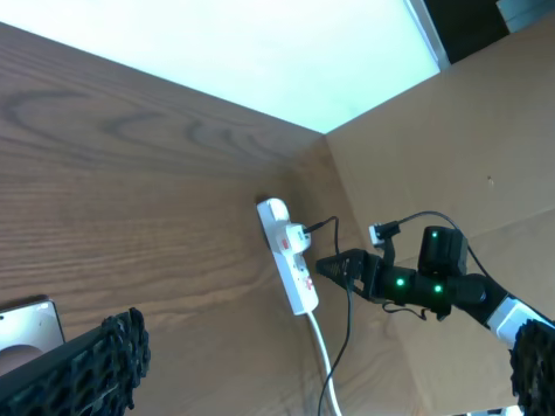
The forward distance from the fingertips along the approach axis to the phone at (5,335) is 14.5 cm.
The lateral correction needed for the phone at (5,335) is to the left.
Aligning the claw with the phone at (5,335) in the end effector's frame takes 25.2 cm left and 14.6 cm down.
